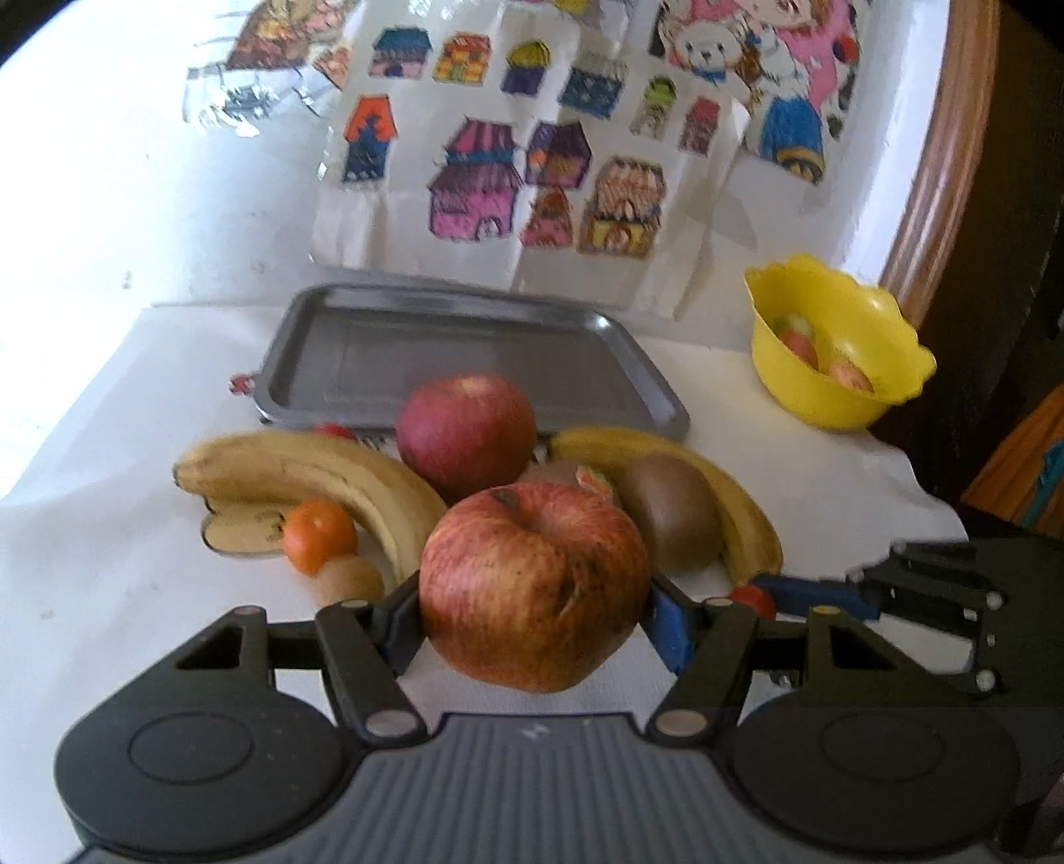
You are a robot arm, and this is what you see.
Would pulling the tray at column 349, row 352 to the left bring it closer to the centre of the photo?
no

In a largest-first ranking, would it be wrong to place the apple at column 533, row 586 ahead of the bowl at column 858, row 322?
yes

